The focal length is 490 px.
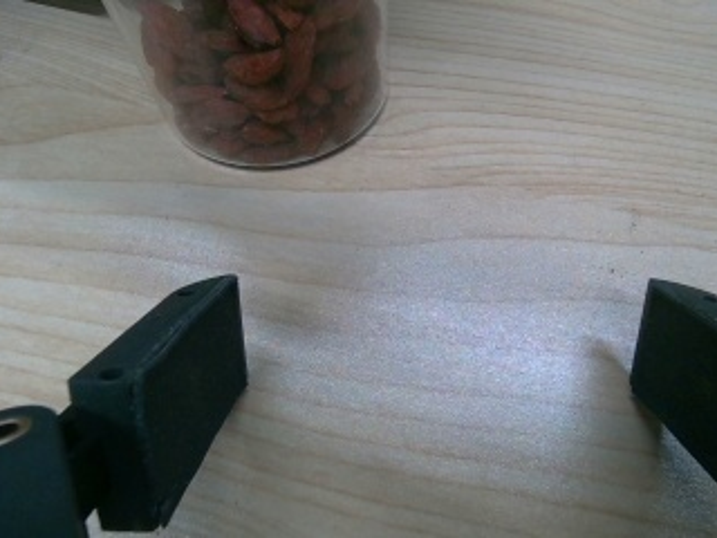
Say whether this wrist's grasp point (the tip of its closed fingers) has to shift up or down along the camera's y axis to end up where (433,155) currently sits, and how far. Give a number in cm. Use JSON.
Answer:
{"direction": "up", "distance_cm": 3.9}

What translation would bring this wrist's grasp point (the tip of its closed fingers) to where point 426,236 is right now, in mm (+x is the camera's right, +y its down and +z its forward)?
(-1, -16, 5)

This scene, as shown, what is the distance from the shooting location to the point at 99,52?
0.511 feet

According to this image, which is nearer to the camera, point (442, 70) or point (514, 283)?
point (514, 283)

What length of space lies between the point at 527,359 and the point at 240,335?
0.059 metres

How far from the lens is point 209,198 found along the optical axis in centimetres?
12.6

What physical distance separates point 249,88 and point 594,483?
0.107 m

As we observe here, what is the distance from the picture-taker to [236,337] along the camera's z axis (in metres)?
0.086

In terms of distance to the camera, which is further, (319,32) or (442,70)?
(442,70)

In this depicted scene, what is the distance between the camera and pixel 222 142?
122 millimetres

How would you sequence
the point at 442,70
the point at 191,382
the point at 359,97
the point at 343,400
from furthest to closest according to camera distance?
the point at 442,70 → the point at 359,97 → the point at 343,400 → the point at 191,382

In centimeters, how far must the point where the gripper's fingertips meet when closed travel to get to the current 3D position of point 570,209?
4.3

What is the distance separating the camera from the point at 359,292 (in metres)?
0.111

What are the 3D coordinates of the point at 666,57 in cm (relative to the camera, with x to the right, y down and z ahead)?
(9.5, -6.6, 14.3)

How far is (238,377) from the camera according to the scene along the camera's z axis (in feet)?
0.303

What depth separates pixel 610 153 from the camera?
0.126 m

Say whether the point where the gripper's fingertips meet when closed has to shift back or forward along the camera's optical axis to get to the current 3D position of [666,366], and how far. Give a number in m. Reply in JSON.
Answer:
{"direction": "back", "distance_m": 0.035}

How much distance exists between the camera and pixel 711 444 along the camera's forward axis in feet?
0.221

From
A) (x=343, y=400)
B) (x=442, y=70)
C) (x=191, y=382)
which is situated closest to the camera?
(x=191, y=382)

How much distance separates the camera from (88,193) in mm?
129

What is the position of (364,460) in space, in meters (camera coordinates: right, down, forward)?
(0.001, 0.037, 0.094)

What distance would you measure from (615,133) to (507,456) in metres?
0.093

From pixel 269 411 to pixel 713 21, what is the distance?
180mm

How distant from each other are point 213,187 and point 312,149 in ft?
0.089

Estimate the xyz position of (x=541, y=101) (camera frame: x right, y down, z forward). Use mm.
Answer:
(53, -48, 136)

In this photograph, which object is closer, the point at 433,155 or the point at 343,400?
the point at 343,400

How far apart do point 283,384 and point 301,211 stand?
0.043 metres
